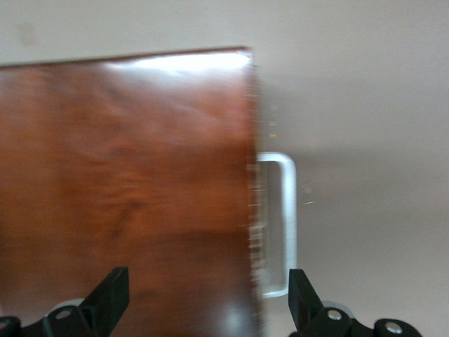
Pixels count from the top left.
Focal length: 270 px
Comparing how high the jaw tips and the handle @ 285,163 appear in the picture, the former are lower.
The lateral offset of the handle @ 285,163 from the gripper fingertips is 10.2 cm to the right.
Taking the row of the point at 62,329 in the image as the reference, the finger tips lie above it.
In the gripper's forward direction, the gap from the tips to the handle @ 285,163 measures 26.5 cm.
